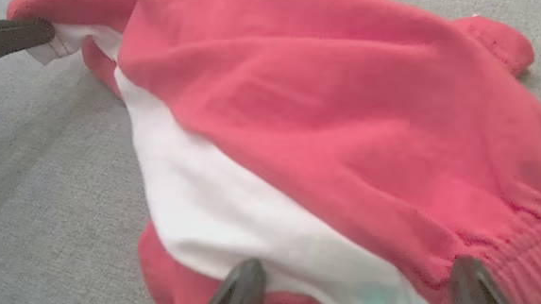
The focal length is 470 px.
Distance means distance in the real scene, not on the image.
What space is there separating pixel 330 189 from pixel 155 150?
0.059 metres

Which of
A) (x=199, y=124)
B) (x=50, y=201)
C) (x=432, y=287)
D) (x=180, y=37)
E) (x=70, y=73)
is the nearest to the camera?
(x=432, y=287)

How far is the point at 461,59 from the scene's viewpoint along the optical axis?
0.123 meters

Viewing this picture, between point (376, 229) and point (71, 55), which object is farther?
point (71, 55)

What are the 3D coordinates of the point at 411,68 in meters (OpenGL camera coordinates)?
(0.037, 0.022, -0.125)

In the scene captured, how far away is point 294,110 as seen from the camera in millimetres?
129

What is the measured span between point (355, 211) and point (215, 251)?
3.5cm

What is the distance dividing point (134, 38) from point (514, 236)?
15.4cm

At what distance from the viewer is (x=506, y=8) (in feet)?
0.833

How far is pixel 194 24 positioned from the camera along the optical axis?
0.173 metres

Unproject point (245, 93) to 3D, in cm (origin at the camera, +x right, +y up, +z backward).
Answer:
(-0.6, 1.5, -13.3)

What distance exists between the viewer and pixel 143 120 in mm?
159

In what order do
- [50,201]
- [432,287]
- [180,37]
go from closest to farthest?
[432,287]
[180,37]
[50,201]

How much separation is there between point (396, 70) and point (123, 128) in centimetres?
16.2

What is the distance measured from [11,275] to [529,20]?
0.906ft

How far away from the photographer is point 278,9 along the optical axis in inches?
5.99

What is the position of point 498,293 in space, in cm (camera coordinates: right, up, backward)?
(4.4, -2.7, -8.2)

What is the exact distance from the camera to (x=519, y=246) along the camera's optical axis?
0.319 ft

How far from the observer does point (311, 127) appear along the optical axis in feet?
0.417

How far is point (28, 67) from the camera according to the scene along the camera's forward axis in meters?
0.310

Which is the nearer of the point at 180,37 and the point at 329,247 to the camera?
the point at 329,247

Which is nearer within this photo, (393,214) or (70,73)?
(393,214)

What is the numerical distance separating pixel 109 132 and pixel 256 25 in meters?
0.124
